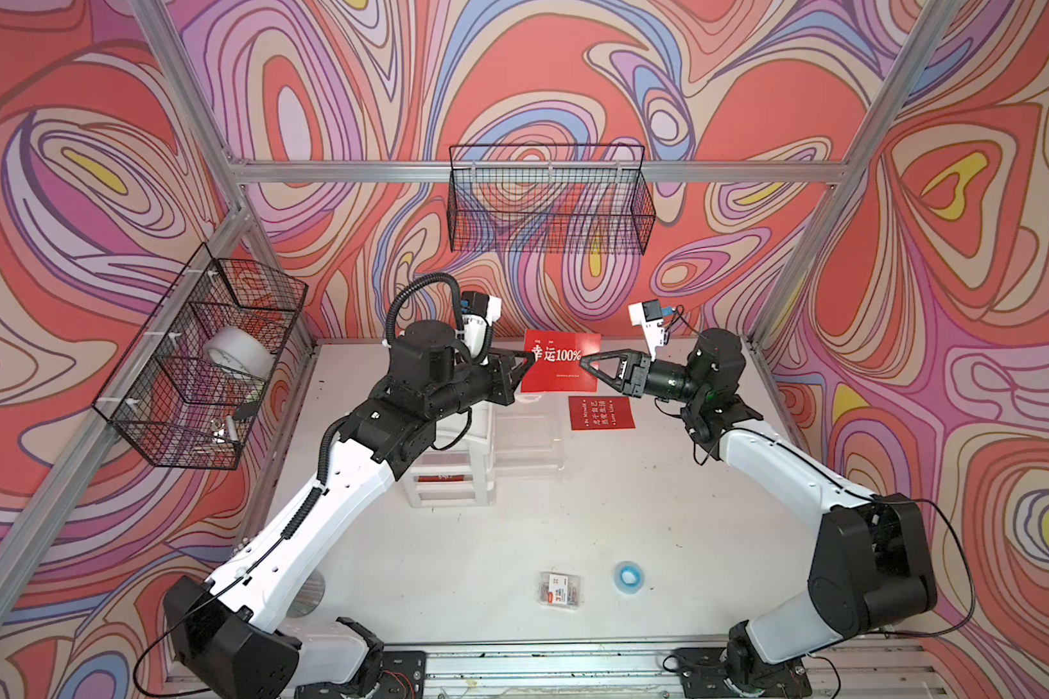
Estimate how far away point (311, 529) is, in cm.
43.8
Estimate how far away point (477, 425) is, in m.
0.816
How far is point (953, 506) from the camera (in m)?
0.711
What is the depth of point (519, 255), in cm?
109.1
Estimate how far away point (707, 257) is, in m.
1.095
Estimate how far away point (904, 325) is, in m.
0.796
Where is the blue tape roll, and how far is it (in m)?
(630, 576), 0.846 m
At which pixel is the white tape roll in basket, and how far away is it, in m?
(227, 346), 0.767 m
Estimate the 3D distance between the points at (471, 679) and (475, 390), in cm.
49.5
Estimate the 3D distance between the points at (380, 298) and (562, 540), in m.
0.717
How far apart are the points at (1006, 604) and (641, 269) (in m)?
0.830
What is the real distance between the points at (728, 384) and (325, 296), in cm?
93.7
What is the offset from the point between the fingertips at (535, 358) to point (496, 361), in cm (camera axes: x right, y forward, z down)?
-5.3, -9.7, 0.9
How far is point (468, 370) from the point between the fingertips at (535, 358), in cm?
12.7
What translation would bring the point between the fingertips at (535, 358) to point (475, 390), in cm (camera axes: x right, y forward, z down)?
-8.0, -9.4, 4.6
